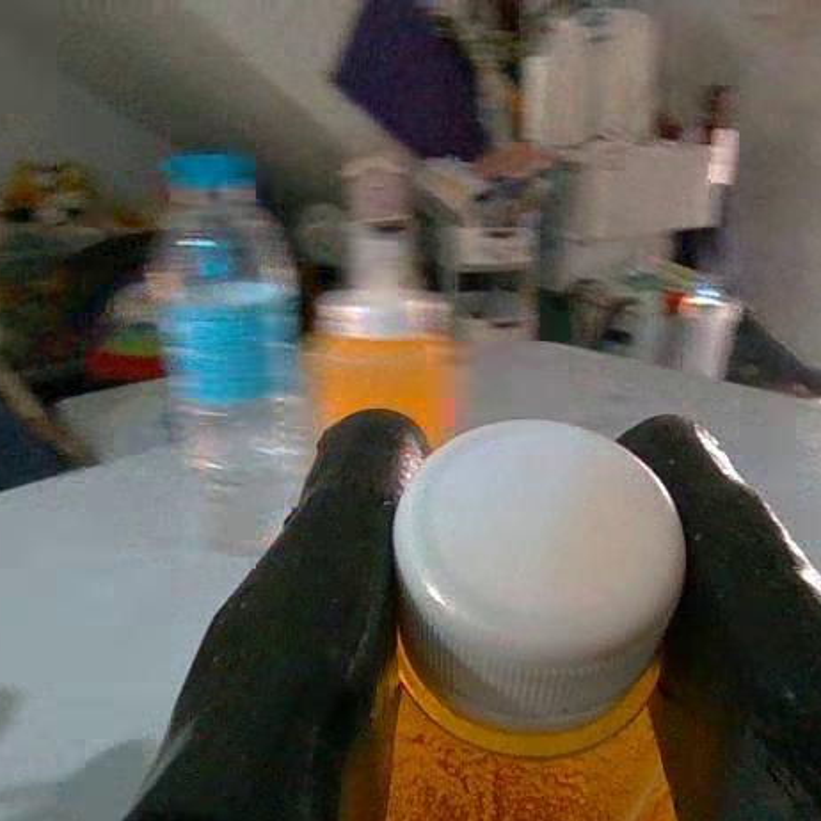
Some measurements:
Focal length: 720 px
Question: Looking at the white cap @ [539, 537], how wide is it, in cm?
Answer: 2.5

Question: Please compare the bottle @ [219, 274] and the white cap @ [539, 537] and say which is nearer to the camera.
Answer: white cap

